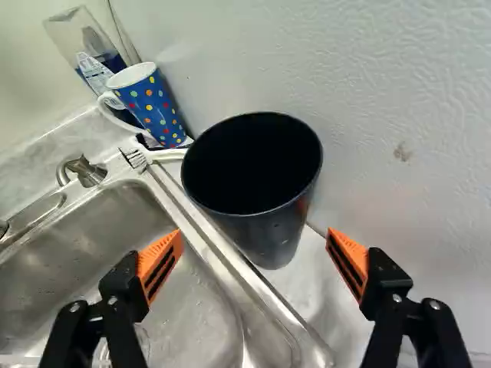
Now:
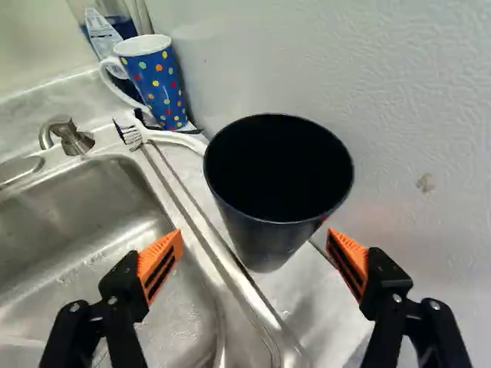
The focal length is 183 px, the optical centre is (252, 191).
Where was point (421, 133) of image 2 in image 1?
[384, 103]
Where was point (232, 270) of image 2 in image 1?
[243, 270]
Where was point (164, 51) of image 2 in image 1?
[151, 77]
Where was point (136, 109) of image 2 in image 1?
[137, 134]
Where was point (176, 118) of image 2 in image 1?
[175, 135]
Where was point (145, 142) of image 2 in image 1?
[150, 164]
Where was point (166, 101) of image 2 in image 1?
[162, 122]
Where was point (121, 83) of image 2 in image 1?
[120, 113]
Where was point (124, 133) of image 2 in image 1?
[130, 158]
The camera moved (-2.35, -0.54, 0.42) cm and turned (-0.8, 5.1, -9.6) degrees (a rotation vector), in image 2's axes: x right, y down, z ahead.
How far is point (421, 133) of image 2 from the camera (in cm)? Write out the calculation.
In image 1: (384, 103)
Lens distortion: small
Corrected for the turn = (384, 103) rotated by (0.8, -5.1, 9.6) degrees = (373, 126)
Disparity in x = 373 − 421 = -48 px
Pixels from centre = 373 − 252 = 121 px
Depth = (focal length × move right − pixels from centre × move ahead) ÷ disparity = (183 × (-2.35) − 121 × 0.42) ÷ (-48) = (-430.05 − 50.82) ÷ (-48) = -480.87 ÷ (-48) = 10.0 cm
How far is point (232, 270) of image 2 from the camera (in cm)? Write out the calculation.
In image 1: (243, 270)
Lens distortion: small
Corrected for the turn = (243, 270) rotated by (0.8, -5.1, 9.6) degrees = (214, 264)
Disparity in x = 214 − 232 = -18 px
Pixels from centre = 214 − 252 = -38 px
Depth = (focal length × move right − pixels from centre × move ahead) ÷ disparity = (183 × (-2.35) − (-38) × 0.42) ÷ (-18) = (-430.05 − (-15.96)) ÷ (-18) = -414.09 ÷ (-18) = 23.0 cm
